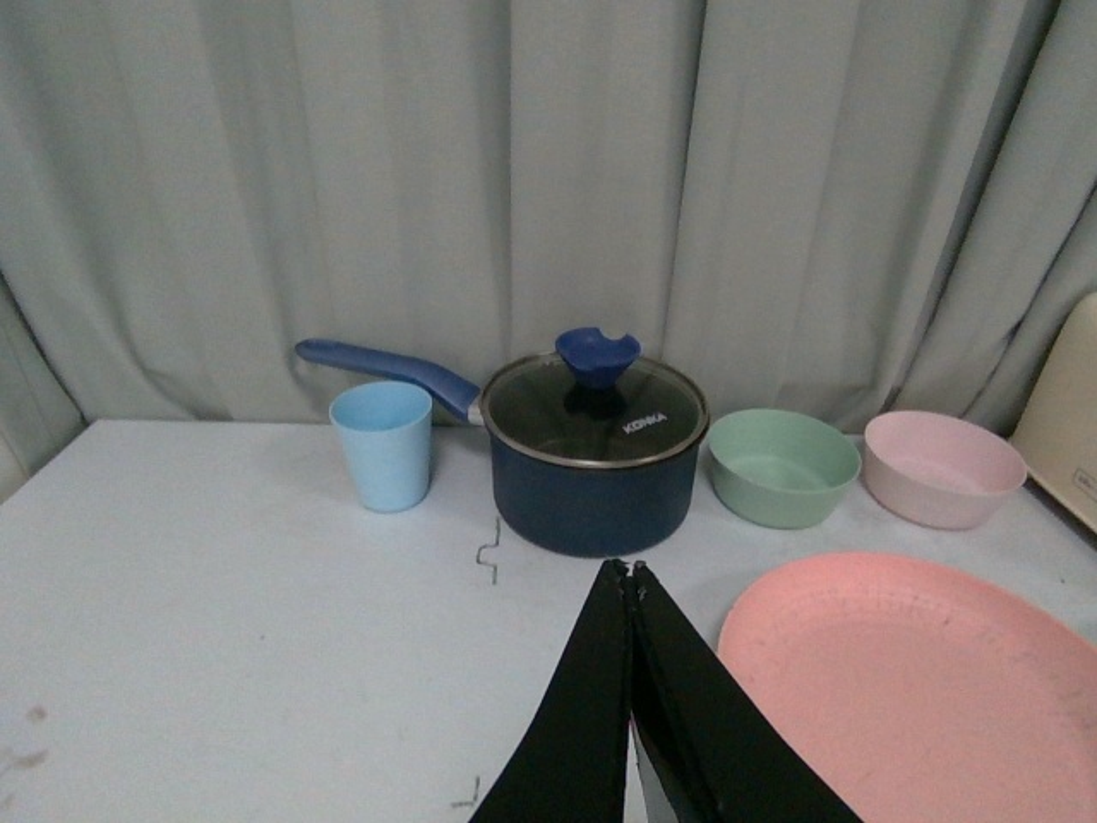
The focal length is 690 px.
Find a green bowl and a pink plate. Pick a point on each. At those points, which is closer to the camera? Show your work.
Green bowl: pixel (785, 467), depth: about 59.1 cm
Pink plate: pixel (935, 695), depth: about 39.3 cm
Comparison: 39.3 < 59.1
Closer to the camera: pink plate
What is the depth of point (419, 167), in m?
0.489
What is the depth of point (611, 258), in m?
0.531
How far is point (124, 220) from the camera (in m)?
0.518
